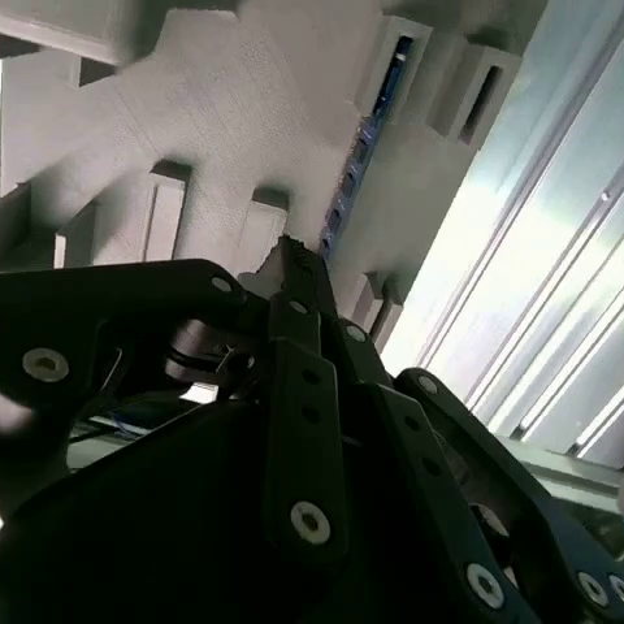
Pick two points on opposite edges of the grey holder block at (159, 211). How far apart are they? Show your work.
Real size ≈ 1.5 cm
Opposite edges: (148, 210), (181, 213)
Size in the image = √((181 − 148)² + (213 − 210)²) = 33 px
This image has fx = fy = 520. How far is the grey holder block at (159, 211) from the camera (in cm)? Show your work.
Distance = focal length × real size / size in the image = 520 × 1.5 / 33 = 23.6 cm
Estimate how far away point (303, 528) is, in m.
0.065
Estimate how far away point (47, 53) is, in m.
0.213
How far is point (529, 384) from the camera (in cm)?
29.3
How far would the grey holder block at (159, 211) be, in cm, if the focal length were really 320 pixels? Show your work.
Distance = focal length × real size / size in the image = 320 × 1.5 / 33 = 14.5 cm
